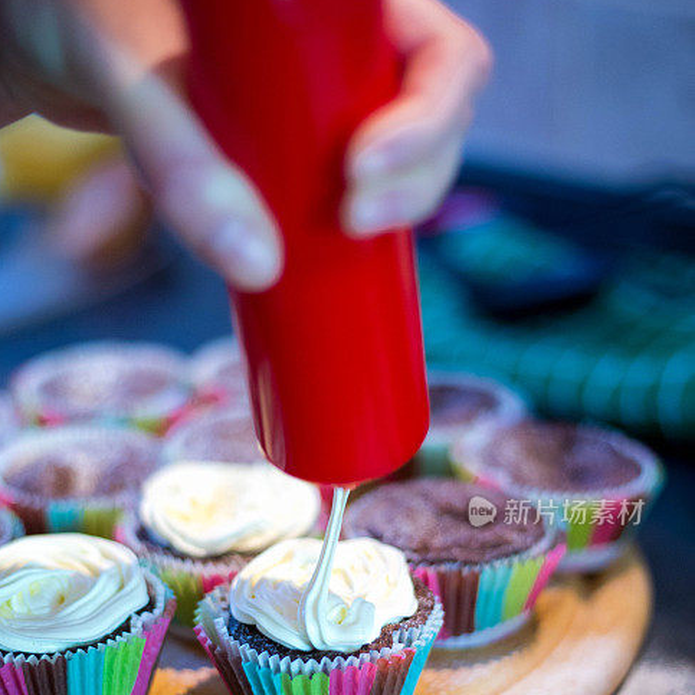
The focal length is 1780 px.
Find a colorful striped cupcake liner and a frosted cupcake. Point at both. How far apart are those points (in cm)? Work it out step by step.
Colorful striped cupcake liner: at (315, 682), depth ≈ 51.2 cm
Frosted cupcake: at (320, 642), depth ≈ 51.7 cm
Difference in the image plane ≈ 1.1 cm
Depth difference = 51.7 - 51.2 = 0.5 cm
Total distance = √(difference in the image plane² + depth difference²) = √(1.1² + 0.5²) = 1.2 cm
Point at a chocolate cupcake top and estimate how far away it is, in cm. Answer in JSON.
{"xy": [443, 521], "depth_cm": 59.6}
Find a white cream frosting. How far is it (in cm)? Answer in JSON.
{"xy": [53, 592], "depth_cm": 53.9}
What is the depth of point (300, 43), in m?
0.381
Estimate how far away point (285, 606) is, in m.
0.524
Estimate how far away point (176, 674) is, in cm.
56.9
